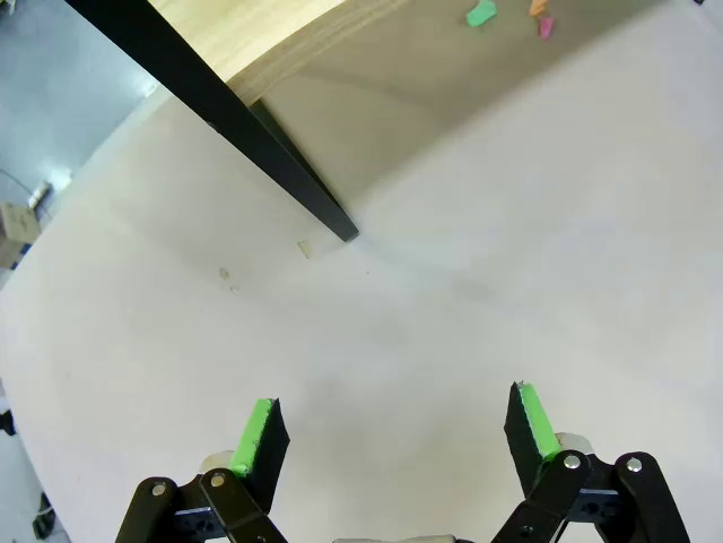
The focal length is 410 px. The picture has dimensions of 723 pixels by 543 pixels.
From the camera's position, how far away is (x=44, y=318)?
0.972 ft

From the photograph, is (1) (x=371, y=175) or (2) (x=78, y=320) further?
(2) (x=78, y=320)

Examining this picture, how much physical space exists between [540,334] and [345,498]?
0.156m

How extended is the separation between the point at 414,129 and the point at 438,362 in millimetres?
150

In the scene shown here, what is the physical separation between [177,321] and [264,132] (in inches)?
7.60

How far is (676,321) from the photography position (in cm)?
20.8

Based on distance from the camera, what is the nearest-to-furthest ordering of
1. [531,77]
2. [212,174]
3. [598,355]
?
[598,355] < [531,77] < [212,174]

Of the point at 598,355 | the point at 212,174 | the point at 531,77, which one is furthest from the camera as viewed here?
the point at 212,174

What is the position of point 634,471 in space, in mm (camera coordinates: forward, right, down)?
(80, 66, 45)

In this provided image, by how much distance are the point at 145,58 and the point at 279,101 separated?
22.4 cm

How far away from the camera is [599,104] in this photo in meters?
0.232

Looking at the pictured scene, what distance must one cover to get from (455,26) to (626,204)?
179 millimetres

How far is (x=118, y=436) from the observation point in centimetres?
26.8

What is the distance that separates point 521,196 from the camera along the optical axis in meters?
0.235

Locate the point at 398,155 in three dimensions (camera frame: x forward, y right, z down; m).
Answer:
(0.253, 0.018, -0.088)

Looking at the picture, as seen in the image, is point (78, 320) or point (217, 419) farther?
point (78, 320)

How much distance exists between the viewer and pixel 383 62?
265mm

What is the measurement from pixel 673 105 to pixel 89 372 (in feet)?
1.661

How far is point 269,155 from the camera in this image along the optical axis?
0.133 metres

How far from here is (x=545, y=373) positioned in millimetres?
221

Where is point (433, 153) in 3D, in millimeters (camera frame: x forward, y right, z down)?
(249, 41, -89)

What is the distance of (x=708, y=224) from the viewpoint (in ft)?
0.682
